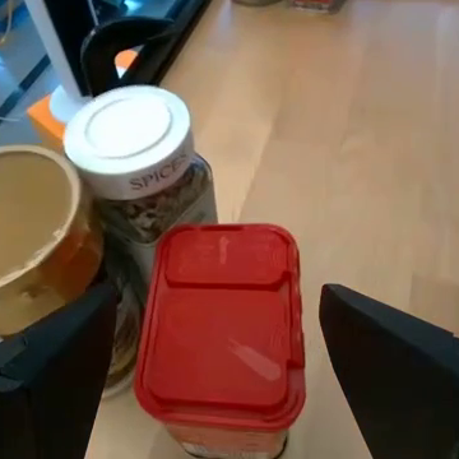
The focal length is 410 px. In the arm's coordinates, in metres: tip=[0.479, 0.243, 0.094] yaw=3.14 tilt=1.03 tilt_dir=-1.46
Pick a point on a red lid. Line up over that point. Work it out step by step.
Red lid: at (219, 369)
Going straight down, the gripper lands at: (215, 332)
Offset right in the picture ≈ 0.000 m
Offset up in the picture ≈ -0.011 m
Picture right, in the arm's axes = (cos(yaw), sin(yaw)) = (cos(3.14), sin(3.14)) = (-1.000, 0.002)
Picture up, in the arm's axes = (-sin(yaw), cos(yaw)) = (-0.002, -1.000)
Move = offset right * picture right + offset up * picture up = 0.000 * (-1.000, 0.002) + (-0.011) * (-0.002, -1.000) = (0.000, 0.011) m
Goal = tip + move = (0.479, 0.243) + (0.000, 0.011) = (0.479, 0.254) m
Length of the move = sqrt(0.000^2 + 0.011^2) = 0.011 m
Lined up already (within 0.02 m)? 0.011 < 0.02, so yes
